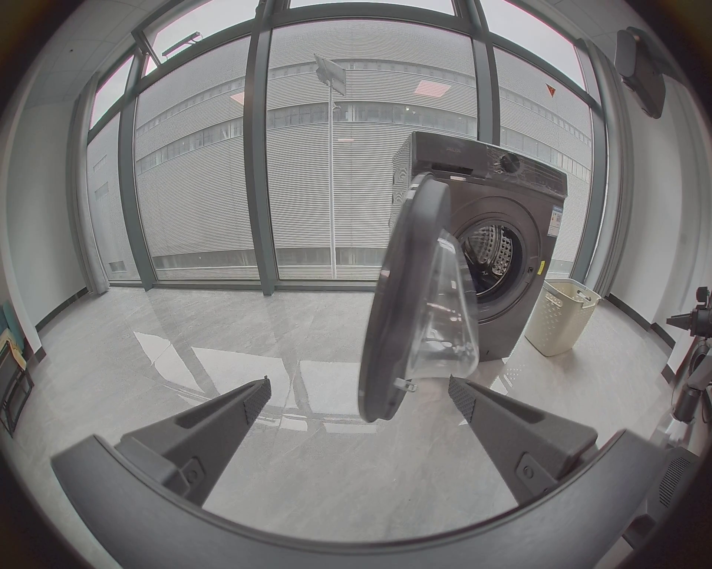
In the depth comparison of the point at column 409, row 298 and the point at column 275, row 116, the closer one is the point at column 409, row 298.
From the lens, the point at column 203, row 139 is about 0.915 metres away.
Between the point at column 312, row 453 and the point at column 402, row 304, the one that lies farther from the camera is the point at column 312, row 453.
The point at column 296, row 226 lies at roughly 1.255 metres from the camera.
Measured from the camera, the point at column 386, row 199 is 1.161 metres away.
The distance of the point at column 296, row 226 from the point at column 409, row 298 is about 1.236 metres.
